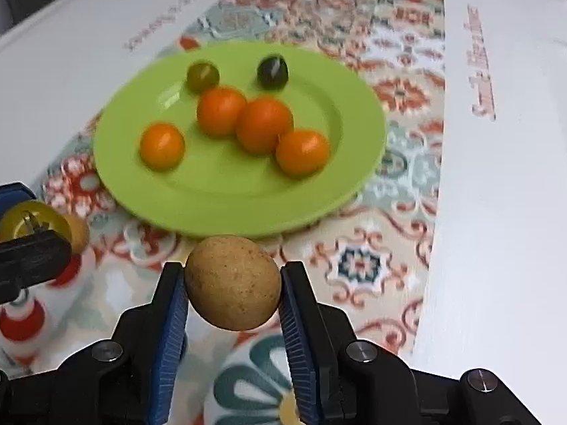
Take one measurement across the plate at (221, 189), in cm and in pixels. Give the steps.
True span ≈ 21.1 cm
Opposite edges: (94, 139), (384, 139)
Span in the image = 384 − 94 = 290 px
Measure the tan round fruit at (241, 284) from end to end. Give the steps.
True span ≈ 2.6 cm
Opposite edges: (185, 272), (279, 293)
Span in the image = √((279 − 185)² + (293 − 272)²) = 96 px
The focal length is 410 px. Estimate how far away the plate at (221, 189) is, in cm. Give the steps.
Depth = focal length × true span / span in the image = 410 × 21.1 / 290 = 29.8 cm
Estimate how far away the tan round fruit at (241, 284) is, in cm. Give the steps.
Depth = focal length × true span / span in the image = 410 × 2.6 / 96 = 11.1 cm
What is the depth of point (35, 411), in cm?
6.0
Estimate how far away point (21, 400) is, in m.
0.063
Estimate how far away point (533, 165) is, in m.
0.267
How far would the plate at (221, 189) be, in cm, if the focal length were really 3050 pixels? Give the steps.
Depth = focal length × true span / span in the image = 3050 × 21.1 / 290 = 221.9 cm
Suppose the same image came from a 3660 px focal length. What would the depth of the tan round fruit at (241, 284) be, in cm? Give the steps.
Depth = focal length × true span / span in the image = 3660 × 2.6 / 96 = 99.1 cm
